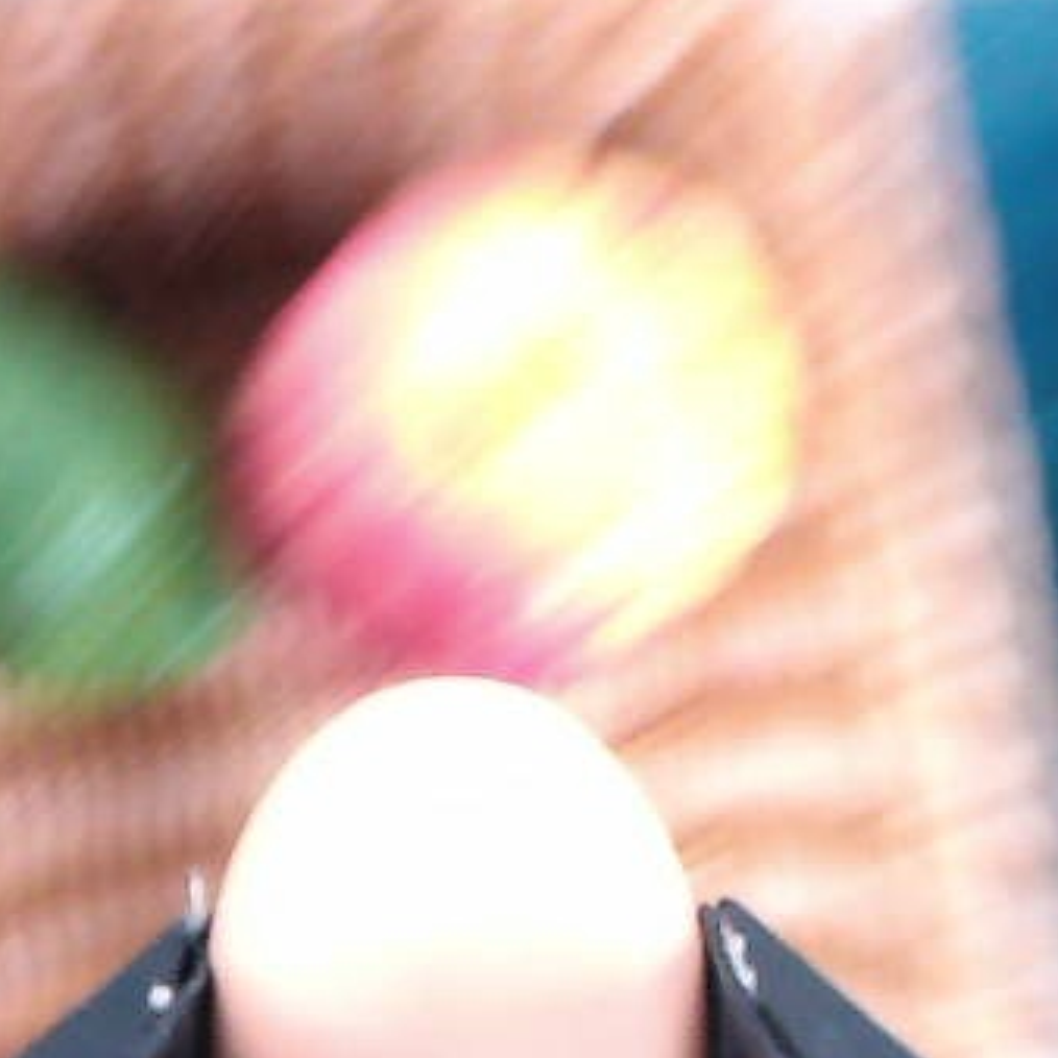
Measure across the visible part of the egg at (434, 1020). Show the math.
Actual span ~ 3.9 cm
Edges: (217, 1020), (702, 1020)
Span in pixels = 702 - 217 = 485 px
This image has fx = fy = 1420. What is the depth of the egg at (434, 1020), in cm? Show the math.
Depth = focal length * actual span / span in pixels = 1420 * 3.9 / 485 = 11.4 cm
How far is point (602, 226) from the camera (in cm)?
20.0
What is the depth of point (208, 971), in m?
0.11
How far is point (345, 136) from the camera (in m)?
0.22
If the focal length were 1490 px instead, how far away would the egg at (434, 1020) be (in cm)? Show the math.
Depth = focal length * actual span / span in pixels = 1490 * 3.9 / 485 = 12.0 cm
